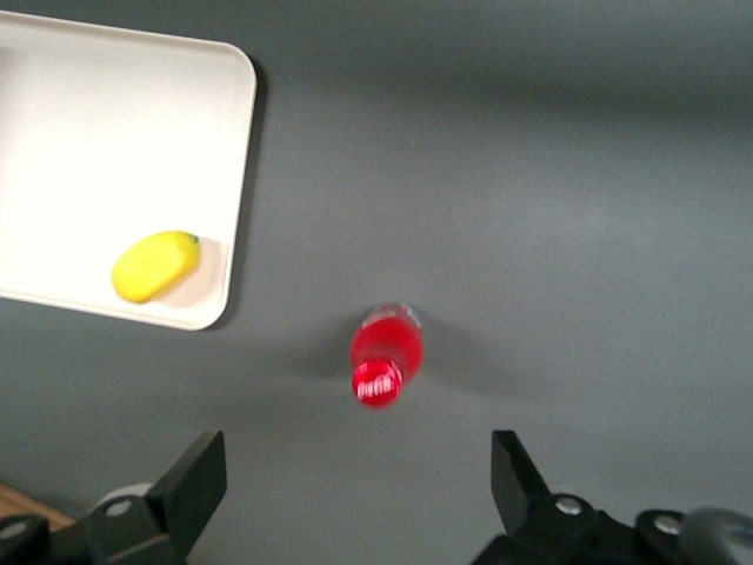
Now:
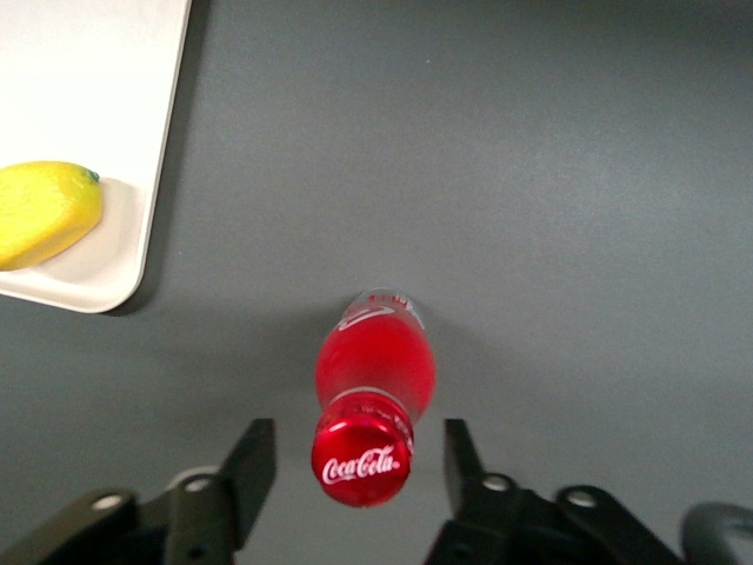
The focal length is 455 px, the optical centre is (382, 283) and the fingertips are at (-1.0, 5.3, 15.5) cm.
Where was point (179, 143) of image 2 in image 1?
[248, 210]
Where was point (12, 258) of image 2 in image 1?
[149, 295]
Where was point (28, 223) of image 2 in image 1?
[160, 272]
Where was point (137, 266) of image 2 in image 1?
[224, 295]
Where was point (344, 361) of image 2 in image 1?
[365, 343]
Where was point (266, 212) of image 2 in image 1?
[308, 253]
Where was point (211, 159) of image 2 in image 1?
[269, 220]
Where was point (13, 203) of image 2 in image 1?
[151, 260]
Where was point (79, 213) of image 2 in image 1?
[188, 263]
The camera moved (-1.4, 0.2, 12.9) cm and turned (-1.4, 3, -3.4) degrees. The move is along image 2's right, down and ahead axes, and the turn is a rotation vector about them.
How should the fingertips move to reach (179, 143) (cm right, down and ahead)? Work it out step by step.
In image 1: (248, 210)
Lens distortion: small
Without the rotation = (248, 210) rotated by (1.4, -3, 3.4) degrees = (226, 189)
Shift in x = 226 − 179 = 47 px
Pixels from centre = 226 − 382 = -156 px
Depth = (focal length × move right − pixels from centre × move ahead) ÷ shift = (455 × (-1.4) − (-156) × 12.9) ÷ 47 = (-637 − (-2012.4)) ÷ 47 = 1375.4 ÷ 47 = 29.3 cm
Right of the camera = (x − centre x) × depth ÷ focal length = (179 − 382) × 29.3 ÷ 455 = -13.1 cm
Down from the camera = (y − centre y) × depth ÷ focal length = (143 − 283) × 29.3 ÷ 455 = -9.0 cm
From the fingertips = (right, down, depth) − fingertips = (-13.1, -9.0, 29.3) − (-1.0, 5.3, 15.5) = (-12.1, -14.3, 13.8) cm
Between the fingers? no
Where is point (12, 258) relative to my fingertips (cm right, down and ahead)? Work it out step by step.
In image 1: (149, 295)
Lens distortion: small
Without the rotation = (149, 295) rotated by (1.4, -3, 3.4) degrees = (118, 269)
Shift in x = 118 − 12 = 106 px
Pixels from centre = 118 − 382 = -264 px
Depth = (focal length × move right − pixels from centre × move ahead) ÷ shift = (455 × (-1.4) − (-264) × 12.9) ÷ 106 = (-637 − (-3405.6)) ÷ 106 = 2768.6 ÷ 106 = 26.1 cm
Right of the camera ≈ -21.5 cm
Down from the camera ≈ -1.4 cm
From the fingertips = (right, down, depth) − fingertips = (-21.5, -1.4, 26.1) − (-1.0, 5.3, 15.5) = (-20.5, -6.7, 10.6) cm
Between the fingers? no
